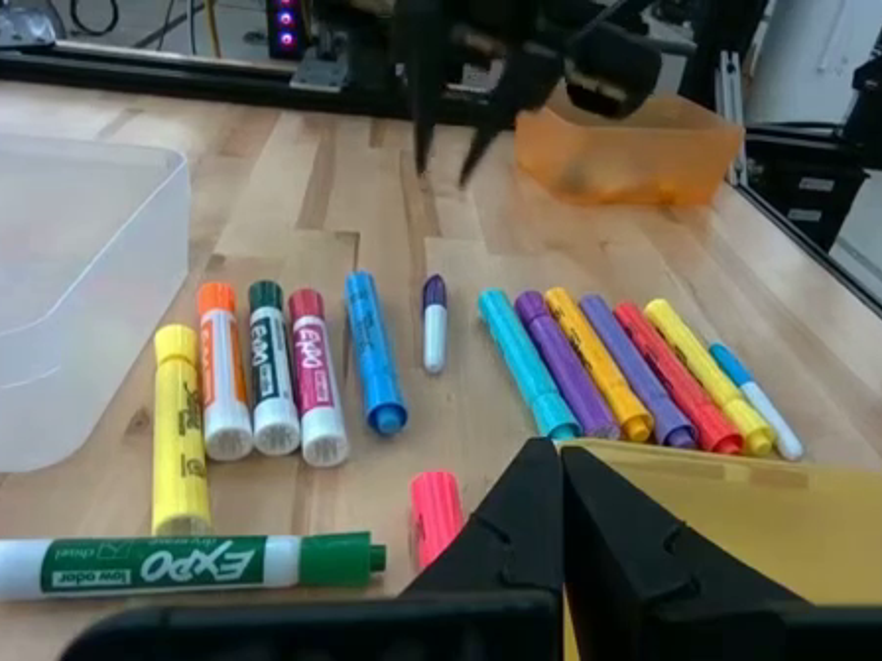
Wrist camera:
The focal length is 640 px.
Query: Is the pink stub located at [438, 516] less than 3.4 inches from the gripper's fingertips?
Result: no
